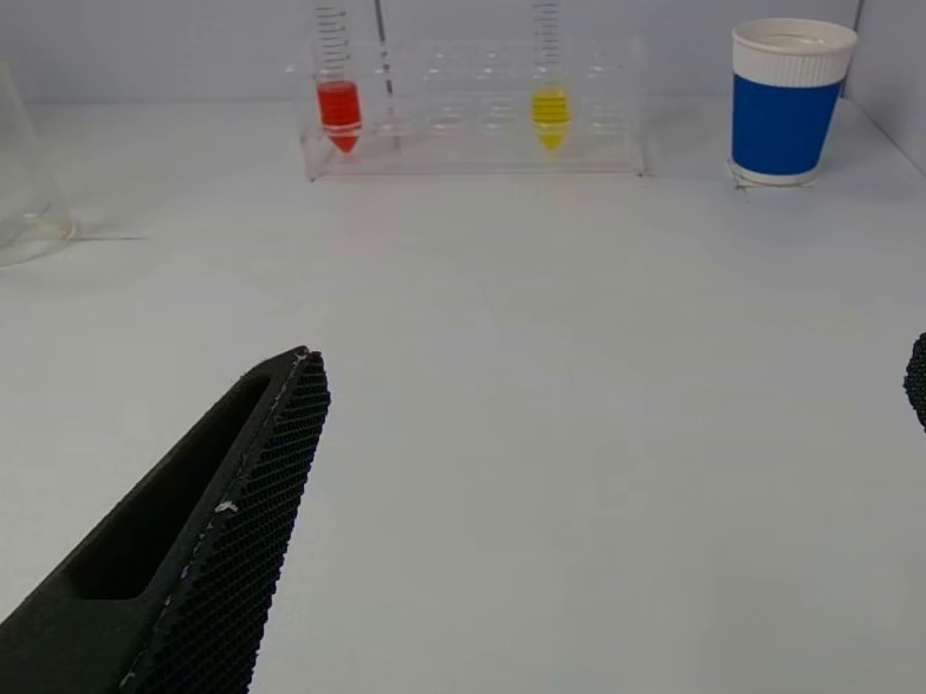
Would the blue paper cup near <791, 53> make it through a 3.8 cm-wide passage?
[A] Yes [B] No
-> B
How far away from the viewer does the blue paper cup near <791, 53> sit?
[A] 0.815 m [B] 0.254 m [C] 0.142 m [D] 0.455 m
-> D
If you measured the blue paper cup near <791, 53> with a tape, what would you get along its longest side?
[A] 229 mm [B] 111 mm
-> B
